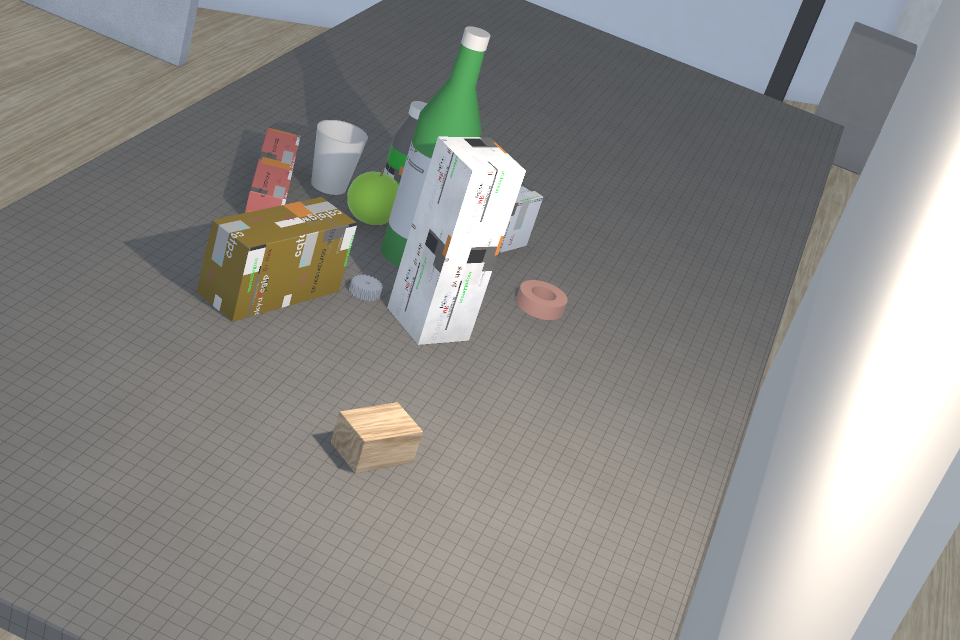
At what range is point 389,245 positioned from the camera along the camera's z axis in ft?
5.64

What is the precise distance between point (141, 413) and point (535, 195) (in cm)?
67.8

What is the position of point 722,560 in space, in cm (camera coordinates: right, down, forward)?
(35.2, 34.9, 204.1)

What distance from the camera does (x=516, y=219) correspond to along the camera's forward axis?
5.950 ft

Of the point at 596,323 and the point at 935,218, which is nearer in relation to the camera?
the point at 935,218

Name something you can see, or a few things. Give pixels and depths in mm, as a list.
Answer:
- gear [365,287]: 1628 mm
- box [275,257]: 1507 mm

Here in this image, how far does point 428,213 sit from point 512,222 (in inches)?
11.15

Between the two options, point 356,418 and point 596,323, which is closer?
point 356,418

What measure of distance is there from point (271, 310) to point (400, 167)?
13.05 inches

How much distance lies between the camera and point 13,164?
289.6 centimetres

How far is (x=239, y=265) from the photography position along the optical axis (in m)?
1.48

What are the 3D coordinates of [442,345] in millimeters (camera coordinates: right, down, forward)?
(-42, 29, 1595)

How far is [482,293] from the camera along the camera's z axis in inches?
62.41

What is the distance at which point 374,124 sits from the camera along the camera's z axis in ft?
6.78

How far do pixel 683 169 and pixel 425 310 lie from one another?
83.6 centimetres

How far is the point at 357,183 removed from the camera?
1.76m

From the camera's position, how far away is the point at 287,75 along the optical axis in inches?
83.76

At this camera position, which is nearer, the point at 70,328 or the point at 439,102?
the point at 70,328
